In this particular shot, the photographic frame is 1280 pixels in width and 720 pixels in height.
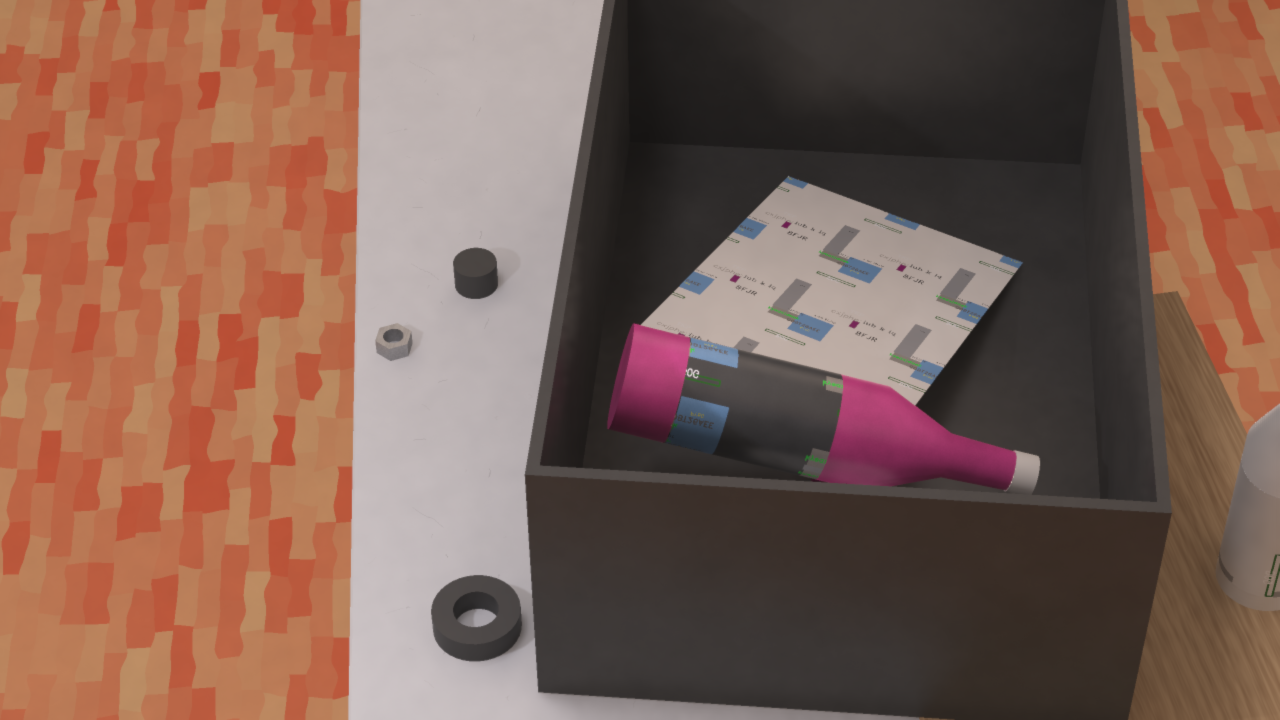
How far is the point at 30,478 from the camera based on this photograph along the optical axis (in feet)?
9.51

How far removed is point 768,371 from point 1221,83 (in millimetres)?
1891

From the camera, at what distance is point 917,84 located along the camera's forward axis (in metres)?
2.04

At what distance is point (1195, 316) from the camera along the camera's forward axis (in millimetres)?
3077

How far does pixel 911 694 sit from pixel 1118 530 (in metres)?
0.21

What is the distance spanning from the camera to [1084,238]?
201.8cm

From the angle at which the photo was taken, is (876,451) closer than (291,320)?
Yes

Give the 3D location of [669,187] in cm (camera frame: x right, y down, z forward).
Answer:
(2.5, -14.5, 206.8)

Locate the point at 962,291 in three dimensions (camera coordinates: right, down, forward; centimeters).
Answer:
(25.5, -5.4, 194.7)

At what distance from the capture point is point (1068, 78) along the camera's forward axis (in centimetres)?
202.3

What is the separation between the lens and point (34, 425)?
296.0 centimetres

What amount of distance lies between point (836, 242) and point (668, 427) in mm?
348

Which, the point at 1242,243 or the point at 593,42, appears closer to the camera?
the point at 593,42

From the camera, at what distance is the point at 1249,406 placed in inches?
116.69

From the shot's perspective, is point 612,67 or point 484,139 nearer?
point 612,67

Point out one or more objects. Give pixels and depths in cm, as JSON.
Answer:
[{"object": "cap", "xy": [475, 273], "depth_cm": 196.4}]

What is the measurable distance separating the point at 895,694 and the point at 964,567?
13.9 centimetres

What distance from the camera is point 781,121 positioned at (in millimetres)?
2081
